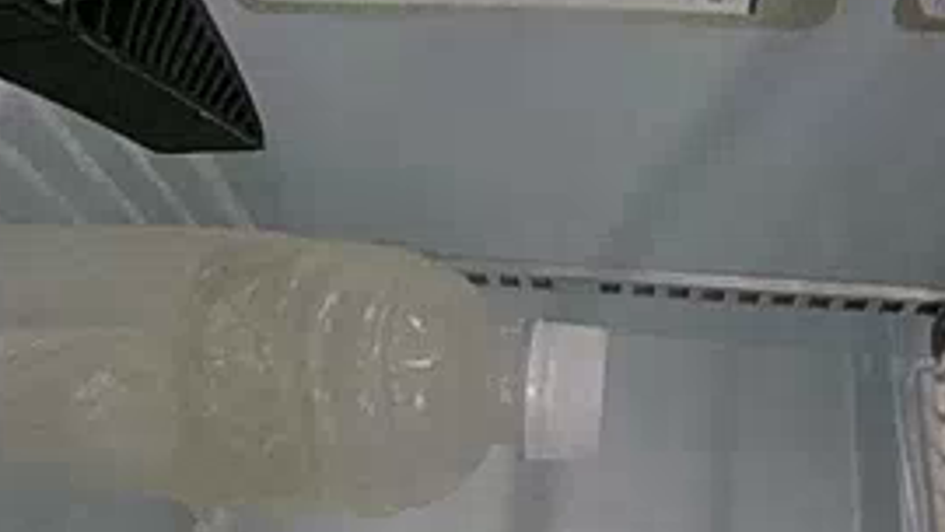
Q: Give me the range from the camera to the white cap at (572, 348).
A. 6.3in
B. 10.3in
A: A
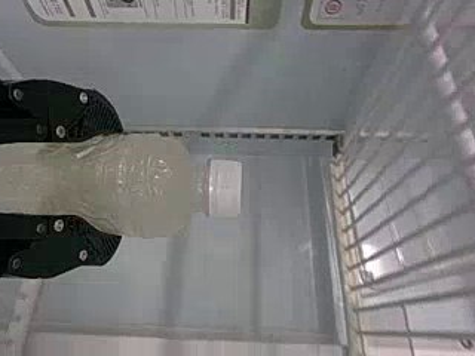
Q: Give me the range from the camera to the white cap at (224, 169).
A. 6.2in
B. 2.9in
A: A
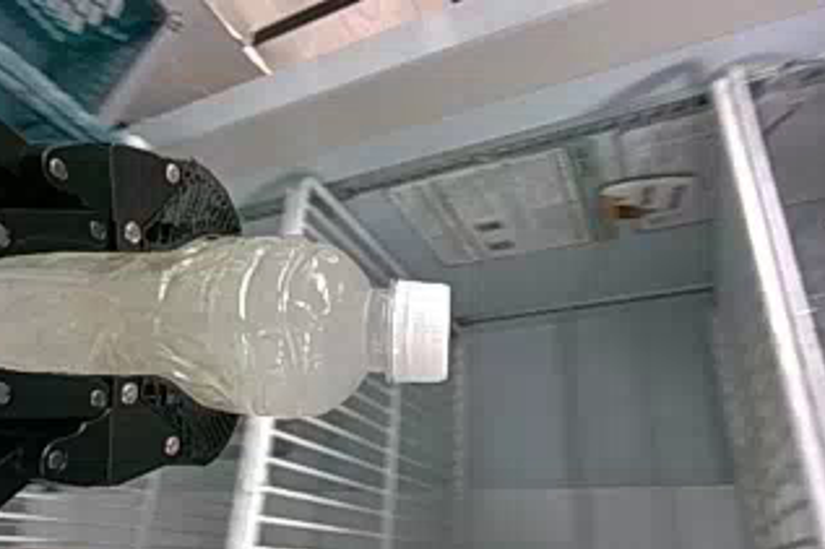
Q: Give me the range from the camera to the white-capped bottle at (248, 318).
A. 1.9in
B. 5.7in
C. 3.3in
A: B
